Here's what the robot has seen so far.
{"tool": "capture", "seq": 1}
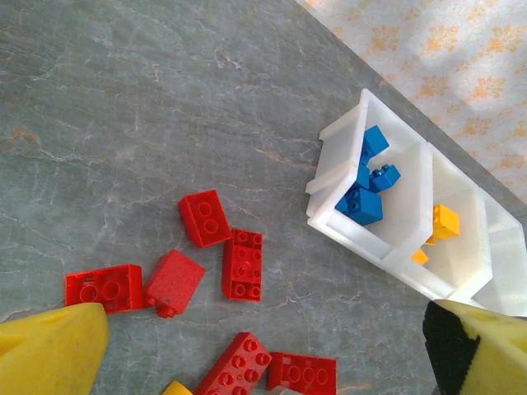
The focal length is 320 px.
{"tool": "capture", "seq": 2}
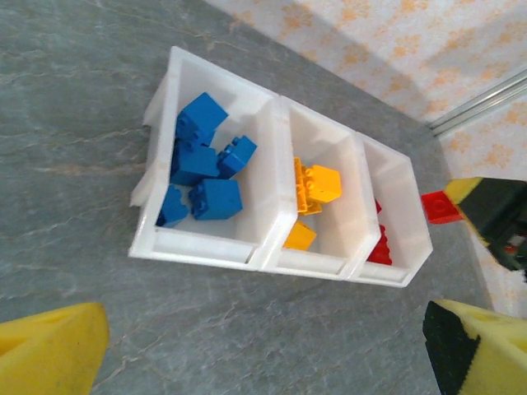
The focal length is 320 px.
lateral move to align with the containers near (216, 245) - left: 1.6 inches
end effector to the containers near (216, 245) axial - 6.5 inches
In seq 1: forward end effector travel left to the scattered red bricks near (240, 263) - 6.6 inches
